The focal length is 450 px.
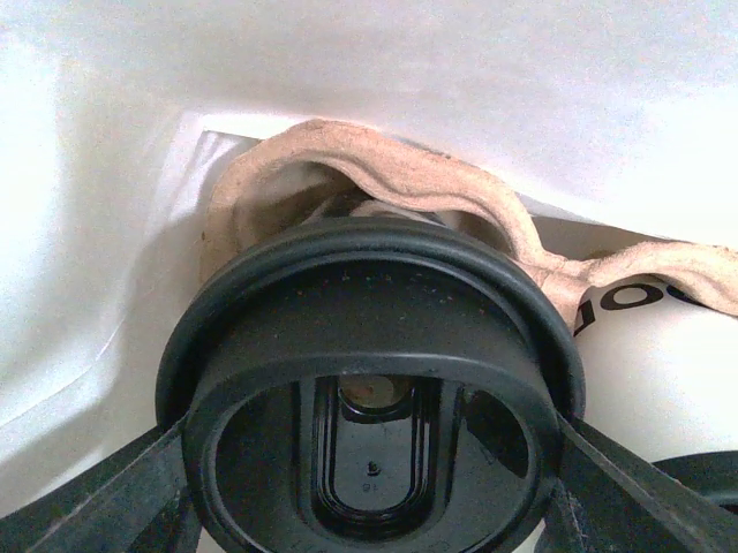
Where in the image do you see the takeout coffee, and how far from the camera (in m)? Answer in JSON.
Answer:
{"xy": [346, 294], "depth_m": 0.079}

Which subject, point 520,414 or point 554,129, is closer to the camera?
point 520,414

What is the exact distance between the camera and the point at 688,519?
0.056 meters

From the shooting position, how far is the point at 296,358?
0.224 feet

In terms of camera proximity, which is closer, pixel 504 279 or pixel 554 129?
pixel 504 279

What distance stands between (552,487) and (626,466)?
2.0 cm

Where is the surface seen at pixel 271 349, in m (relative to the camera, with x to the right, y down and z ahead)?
(-0.015, 0.011, 0.071)

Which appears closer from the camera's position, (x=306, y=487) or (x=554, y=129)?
(x=306, y=487)

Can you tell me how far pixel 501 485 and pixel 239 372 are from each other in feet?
0.173

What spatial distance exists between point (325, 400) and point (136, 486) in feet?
0.105

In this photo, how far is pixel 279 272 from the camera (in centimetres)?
8.4

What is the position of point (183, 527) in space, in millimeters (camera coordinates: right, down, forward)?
(-35, 46, 84)

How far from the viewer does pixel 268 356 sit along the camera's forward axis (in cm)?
7.0

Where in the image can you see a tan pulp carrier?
(461, 190)

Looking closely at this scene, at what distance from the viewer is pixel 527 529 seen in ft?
0.286

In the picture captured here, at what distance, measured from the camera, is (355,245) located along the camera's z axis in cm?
8.2

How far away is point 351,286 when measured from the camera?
81mm

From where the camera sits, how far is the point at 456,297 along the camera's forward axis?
82 mm

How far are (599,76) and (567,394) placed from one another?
0.298 feet
